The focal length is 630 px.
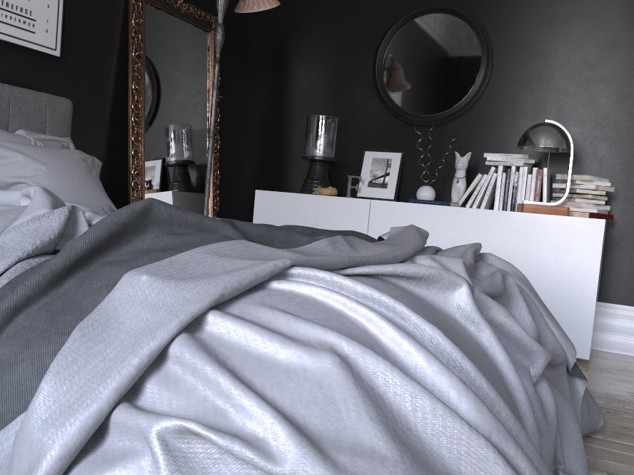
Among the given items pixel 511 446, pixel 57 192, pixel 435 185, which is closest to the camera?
pixel 511 446

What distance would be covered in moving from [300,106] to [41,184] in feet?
9.57

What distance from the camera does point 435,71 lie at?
4.78 m

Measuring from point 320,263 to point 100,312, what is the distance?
518 mm

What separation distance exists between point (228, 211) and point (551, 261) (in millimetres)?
2704

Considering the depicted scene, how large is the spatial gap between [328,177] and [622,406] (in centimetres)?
289

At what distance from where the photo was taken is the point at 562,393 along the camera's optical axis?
2025 millimetres

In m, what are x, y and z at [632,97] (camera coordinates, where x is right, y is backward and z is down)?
(2.10, -4.24, -0.94)

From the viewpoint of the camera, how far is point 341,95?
5.14 meters

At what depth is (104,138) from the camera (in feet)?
13.3

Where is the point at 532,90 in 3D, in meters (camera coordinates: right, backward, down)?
(1.53, -4.51, -1.05)

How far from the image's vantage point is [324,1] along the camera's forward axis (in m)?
5.20

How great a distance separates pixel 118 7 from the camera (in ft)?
13.2

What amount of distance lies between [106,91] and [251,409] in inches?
139

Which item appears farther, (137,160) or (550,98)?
(550,98)

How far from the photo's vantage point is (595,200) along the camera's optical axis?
4.03 metres

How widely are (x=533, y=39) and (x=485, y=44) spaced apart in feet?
1.07

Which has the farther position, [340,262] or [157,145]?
[157,145]

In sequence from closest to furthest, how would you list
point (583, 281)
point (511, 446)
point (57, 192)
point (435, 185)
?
1. point (511, 446)
2. point (57, 192)
3. point (583, 281)
4. point (435, 185)

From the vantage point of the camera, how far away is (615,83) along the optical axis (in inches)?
168

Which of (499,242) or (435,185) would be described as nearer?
(499,242)

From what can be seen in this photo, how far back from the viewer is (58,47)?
3587 mm

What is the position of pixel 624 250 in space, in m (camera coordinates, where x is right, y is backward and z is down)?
(2.07, -4.27, 0.09)
